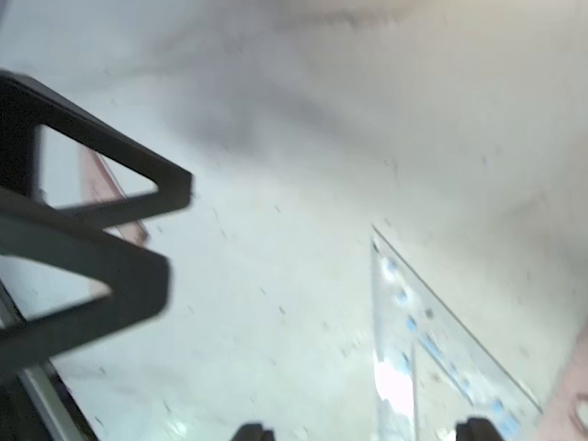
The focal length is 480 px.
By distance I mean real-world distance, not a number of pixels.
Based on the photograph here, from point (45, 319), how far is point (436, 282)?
128mm

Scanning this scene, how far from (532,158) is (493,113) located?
0.022m

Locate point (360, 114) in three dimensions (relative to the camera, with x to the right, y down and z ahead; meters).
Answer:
(0.031, -0.045, 0.211)

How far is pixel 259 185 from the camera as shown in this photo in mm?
247

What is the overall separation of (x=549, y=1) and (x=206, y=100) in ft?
0.608

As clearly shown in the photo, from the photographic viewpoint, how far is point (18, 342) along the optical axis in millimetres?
129

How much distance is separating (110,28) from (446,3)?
0.835 feet

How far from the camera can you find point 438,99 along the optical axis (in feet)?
0.612

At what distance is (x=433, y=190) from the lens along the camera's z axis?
187 mm

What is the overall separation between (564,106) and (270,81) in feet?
0.473

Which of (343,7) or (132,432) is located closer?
(343,7)

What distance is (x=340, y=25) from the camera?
220 millimetres

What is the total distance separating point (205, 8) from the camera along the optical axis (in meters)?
0.284

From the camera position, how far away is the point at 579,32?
0.500ft

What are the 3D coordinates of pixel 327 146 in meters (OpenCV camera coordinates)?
(0.017, -0.033, 0.221)

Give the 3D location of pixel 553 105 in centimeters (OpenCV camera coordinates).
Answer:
(9.3, -3.8, 15.8)

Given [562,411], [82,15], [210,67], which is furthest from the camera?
[82,15]

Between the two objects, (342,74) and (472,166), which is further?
(342,74)

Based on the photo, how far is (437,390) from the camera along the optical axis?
183mm

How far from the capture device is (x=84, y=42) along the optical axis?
0.369 m

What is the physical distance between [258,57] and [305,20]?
33 mm

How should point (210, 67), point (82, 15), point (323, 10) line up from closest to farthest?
point (323, 10), point (210, 67), point (82, 15)
